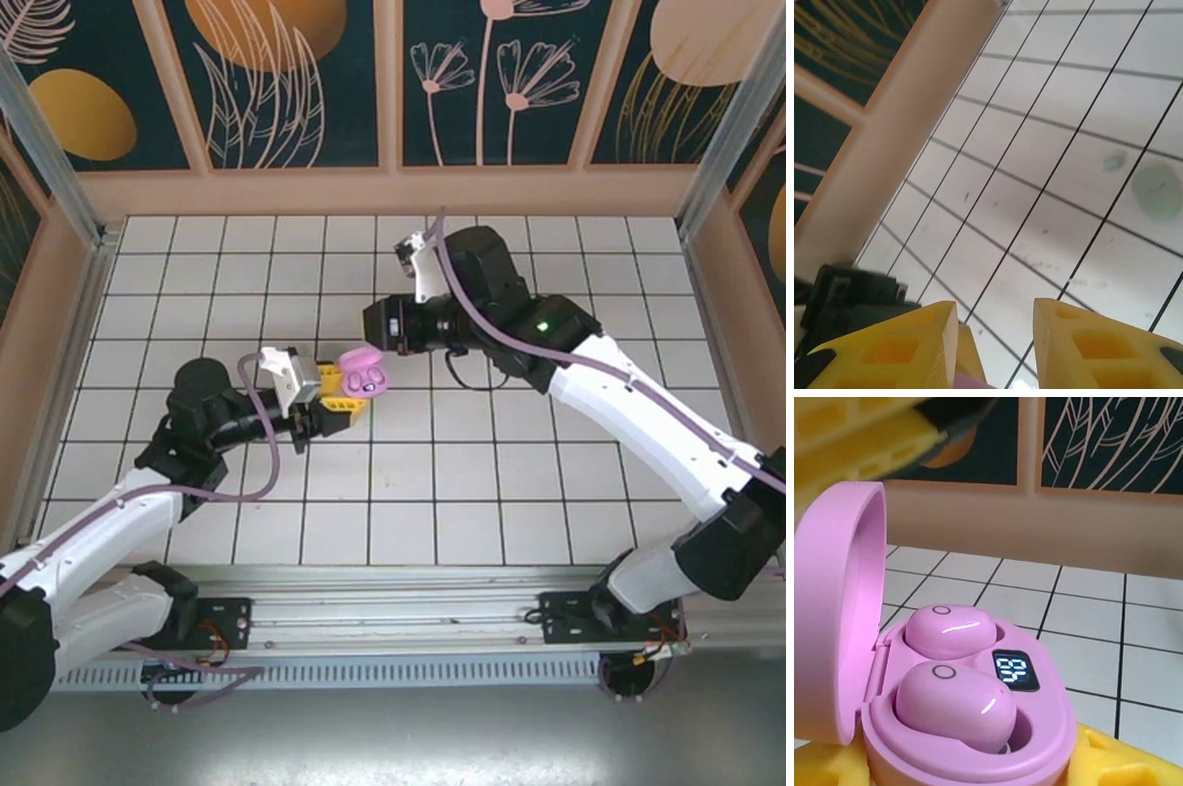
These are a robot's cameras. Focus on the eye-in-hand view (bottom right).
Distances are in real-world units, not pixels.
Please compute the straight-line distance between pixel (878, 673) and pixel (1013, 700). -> Straight line: 0.029 m.
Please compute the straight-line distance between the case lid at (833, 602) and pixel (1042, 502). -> Straight line: 0.711 m.
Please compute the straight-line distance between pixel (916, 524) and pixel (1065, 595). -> Straight line: 0.349 m.
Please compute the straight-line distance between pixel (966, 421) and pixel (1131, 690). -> Straight line: 0.401 m.
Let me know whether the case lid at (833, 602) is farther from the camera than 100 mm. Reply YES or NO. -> NO
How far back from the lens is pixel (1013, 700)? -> 0.073 m, roughly.
